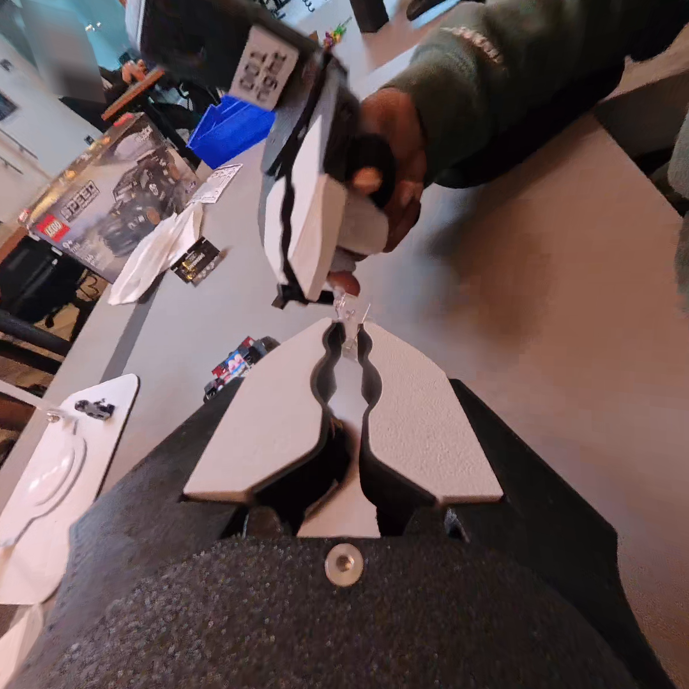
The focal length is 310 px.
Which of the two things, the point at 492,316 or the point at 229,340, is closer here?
the point at 492,316

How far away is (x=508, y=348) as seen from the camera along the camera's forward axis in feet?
0.656

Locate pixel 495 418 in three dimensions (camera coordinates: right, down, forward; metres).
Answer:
(0.039, 0.019, 0.080)

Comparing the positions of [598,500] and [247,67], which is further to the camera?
[247,67]

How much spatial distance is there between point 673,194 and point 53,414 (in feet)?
2.041

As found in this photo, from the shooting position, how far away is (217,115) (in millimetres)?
782

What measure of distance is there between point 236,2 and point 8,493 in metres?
0.556

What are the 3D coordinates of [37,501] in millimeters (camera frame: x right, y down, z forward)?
(-320, 166, 334)

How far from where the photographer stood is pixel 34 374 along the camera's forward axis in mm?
2500

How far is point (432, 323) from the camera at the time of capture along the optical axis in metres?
0.236

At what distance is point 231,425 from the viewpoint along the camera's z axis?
0.078 m

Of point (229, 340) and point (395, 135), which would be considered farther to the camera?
point (229, 340)

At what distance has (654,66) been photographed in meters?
0.295

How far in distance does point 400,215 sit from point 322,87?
0.271 feet

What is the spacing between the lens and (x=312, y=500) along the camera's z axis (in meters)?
0.074

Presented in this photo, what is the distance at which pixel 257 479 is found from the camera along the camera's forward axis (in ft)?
0.214

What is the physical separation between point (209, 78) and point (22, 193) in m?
5.697
